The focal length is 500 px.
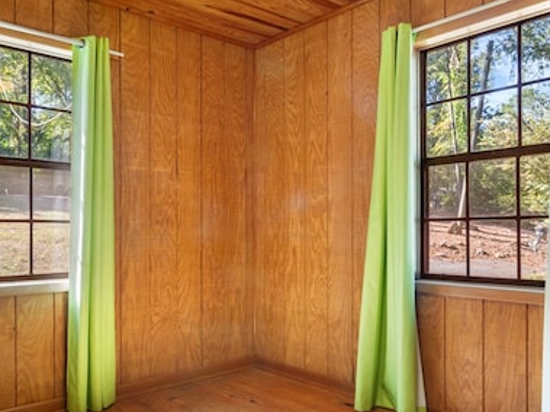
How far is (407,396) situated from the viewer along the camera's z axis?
281 cm

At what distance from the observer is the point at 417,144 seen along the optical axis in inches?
123

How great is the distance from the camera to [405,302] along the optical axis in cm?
290

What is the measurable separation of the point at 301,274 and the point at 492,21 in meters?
2.03

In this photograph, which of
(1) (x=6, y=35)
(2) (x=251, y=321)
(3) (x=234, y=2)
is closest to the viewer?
(1) (x=6, y=35)

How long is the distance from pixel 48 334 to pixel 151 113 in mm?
1608

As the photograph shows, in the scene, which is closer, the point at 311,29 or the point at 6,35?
the point at 6,35

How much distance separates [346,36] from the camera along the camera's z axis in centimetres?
351

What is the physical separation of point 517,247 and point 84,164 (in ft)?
8.26

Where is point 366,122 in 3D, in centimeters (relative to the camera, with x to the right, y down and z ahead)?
(60, -54, 336)

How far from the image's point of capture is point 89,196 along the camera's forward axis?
303cm

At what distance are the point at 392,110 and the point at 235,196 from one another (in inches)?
58.6

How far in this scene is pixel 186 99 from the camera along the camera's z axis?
12.2ft

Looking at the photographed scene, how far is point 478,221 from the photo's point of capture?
2896 mm

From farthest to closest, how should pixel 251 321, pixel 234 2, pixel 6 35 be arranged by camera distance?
1. pixel 251 321
2. pixel 234 2
3. pixel 6 35

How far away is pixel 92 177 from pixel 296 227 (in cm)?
152

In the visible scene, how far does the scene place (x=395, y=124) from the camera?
3.02 metres

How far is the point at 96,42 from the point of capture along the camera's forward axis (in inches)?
123

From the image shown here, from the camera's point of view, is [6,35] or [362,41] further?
[362,41]

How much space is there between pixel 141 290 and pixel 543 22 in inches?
113

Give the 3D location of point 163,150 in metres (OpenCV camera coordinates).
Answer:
(-0.80, -0.40, 3.58)

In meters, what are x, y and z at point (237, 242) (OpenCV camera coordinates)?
(-0.31, 0.30, 4.04)

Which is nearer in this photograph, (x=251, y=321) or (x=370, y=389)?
(x=370, y=389)
